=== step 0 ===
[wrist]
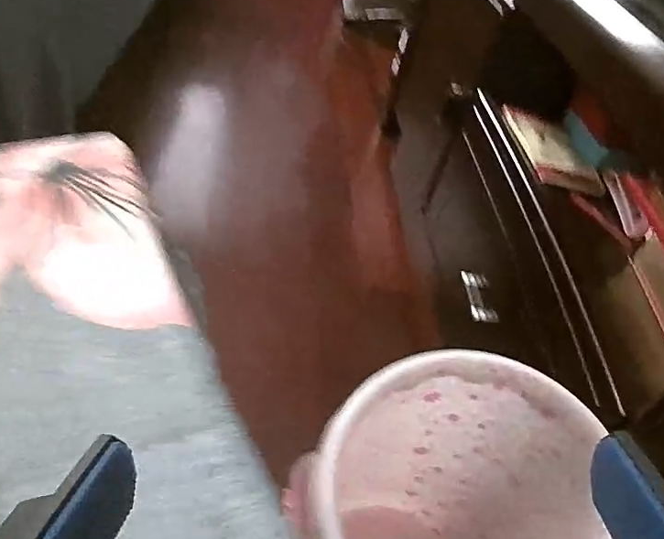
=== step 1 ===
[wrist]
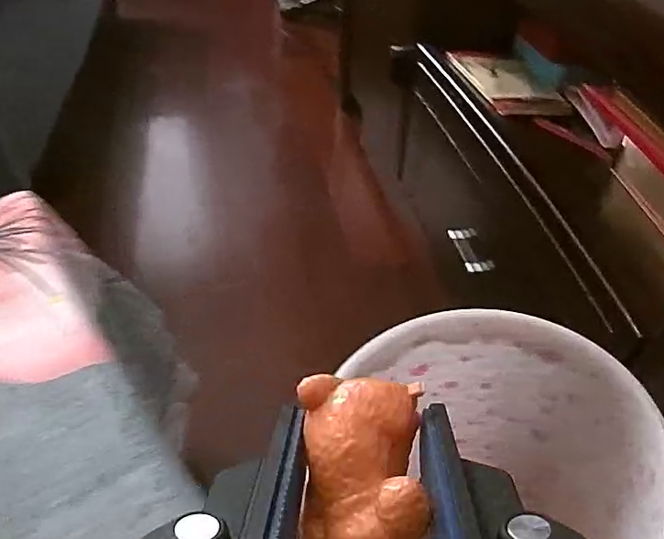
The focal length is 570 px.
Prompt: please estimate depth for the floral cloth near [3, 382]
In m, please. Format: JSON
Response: {"answer_m": 0.207}

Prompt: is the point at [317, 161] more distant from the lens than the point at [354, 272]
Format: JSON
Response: {"answer": true}

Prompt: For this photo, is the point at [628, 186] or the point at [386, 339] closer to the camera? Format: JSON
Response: {"answer": "point at [386, 339]"}

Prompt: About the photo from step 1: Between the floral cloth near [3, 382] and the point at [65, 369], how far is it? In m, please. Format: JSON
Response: {"answer_m": 0.031}

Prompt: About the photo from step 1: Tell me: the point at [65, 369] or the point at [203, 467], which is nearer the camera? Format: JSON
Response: {"answer": "point at [65, 369]"}

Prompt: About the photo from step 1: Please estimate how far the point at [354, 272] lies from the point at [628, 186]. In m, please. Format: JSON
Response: {"answer_m": 0.544}

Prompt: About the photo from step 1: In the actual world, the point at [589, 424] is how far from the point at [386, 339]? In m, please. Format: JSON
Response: {"answer_m": 0.158}

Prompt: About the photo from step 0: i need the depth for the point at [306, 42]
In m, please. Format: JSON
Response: {"answer_m": 1.750}

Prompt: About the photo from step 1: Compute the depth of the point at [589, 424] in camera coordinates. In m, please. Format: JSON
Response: {"answer_m": 0.346}

